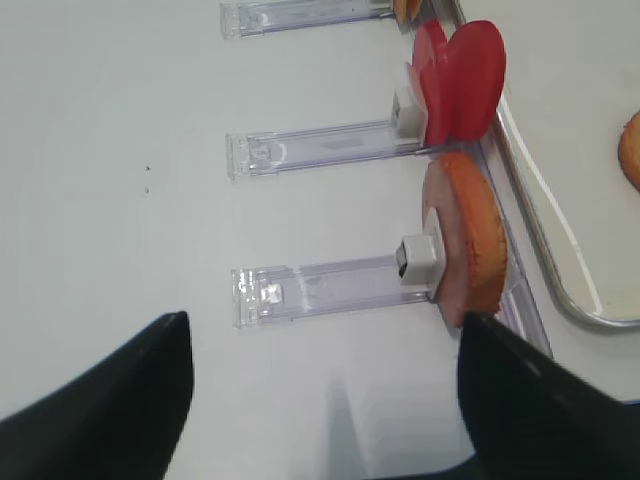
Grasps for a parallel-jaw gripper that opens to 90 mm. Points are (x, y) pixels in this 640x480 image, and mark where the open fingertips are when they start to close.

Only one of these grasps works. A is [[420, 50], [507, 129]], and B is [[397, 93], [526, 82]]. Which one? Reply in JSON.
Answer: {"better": "B", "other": "finger_hits_object"}

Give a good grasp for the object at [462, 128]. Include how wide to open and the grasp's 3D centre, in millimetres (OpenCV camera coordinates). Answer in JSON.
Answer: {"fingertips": [[397, 69], [518, 77]], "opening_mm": 79, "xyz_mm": [91, -97, 330]}

